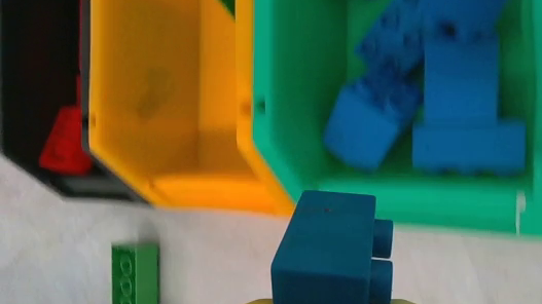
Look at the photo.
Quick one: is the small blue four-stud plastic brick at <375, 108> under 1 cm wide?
No
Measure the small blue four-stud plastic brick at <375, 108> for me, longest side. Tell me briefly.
around 4.8 cm
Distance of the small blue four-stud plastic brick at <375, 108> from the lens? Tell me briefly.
About 18.5 cm from the camera.
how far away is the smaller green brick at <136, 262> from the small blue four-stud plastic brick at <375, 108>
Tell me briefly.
About 23.0 cm.
